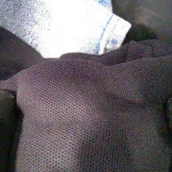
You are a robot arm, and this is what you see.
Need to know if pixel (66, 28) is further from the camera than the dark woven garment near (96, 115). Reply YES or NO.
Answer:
YES
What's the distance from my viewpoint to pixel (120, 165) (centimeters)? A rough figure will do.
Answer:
Its depth is about 7 cm.
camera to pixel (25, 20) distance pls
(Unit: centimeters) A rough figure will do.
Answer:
Roughly 19 cm from the viewpoint.
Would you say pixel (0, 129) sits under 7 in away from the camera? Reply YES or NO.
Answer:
YES
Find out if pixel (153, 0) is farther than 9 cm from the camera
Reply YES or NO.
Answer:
YES
